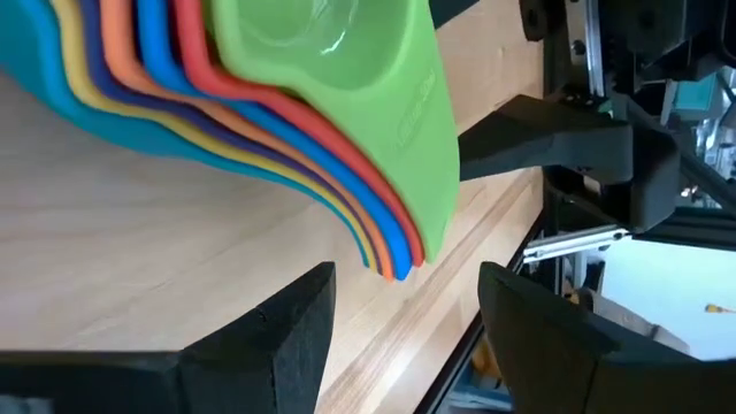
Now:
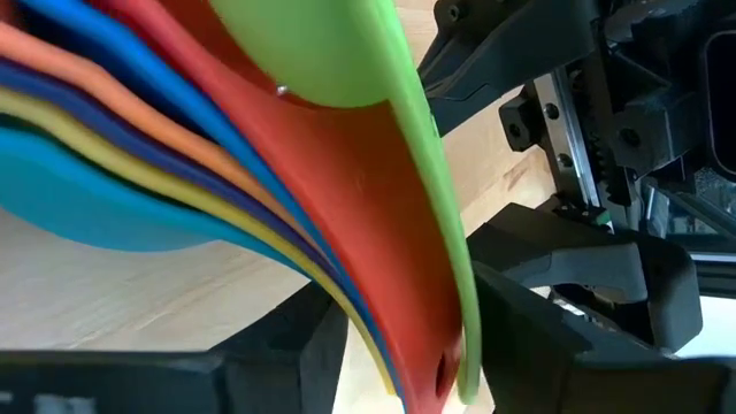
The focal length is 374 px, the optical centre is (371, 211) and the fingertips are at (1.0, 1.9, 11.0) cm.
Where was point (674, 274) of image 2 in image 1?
[660, 157]
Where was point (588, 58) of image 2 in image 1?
out of view
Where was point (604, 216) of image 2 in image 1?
[606, 105]
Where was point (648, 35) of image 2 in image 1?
out of view
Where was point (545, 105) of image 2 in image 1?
out of view
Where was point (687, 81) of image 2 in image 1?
out of view
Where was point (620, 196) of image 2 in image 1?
[625, 84]
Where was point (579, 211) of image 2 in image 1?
[583, 100]
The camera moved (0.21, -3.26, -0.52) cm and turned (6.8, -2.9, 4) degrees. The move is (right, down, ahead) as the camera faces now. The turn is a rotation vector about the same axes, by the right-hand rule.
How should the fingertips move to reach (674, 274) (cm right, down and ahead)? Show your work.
In image 1: (660, 157)
Lens distortion: small
With the camera's turn undone = (660, 157) rotated by (-6.8, 2.9, -4) degrees = (684, 179)
Disparity in y = 179 - 274 = -95 px
Pixels from centre = 179 - 211 = -32 px
Depth = (focal length × move down - pixels from centre × move ahead) / disparity = (374 × (-3.26) - (-32) × (-0.52)) / (-95) = (-1219.24 - 16.64) / (-95) = -1235.88 / (-95) = 13.0 cm
Right of the camera ≈ 10.7 cm
Down from the camera ≈ 2.2 cm
Offset = (right, down, depth) - fingertips = (10.7, 2.2, 13.0) - (1.0, 1.9, 11.0) = (9.7, 0.3, 2.0) cm
Between the fingers? no
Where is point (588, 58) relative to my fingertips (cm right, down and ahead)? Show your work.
In image 1: out of view, so can't triangulate
Depth ≈ 11.3 cm
Right of the camera ≈ 6.7 cm
Down from the camera ≈ -4.7 cm
Offset = (right, down, depth) - fingertips = (6.7, -4.7, 11.3) - (1.0, 1.9, 11.0) = (5.7, -6.6, 0.3) cm
Between the fingers? no
